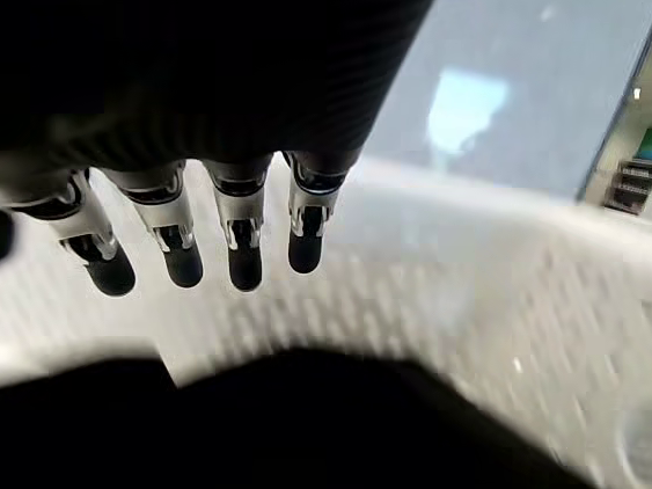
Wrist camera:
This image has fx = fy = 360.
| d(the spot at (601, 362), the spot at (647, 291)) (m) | 0.04 |
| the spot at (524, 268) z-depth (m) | 0.18 |
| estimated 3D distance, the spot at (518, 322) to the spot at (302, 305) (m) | 0.11 |
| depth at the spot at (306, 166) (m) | 0.09 |
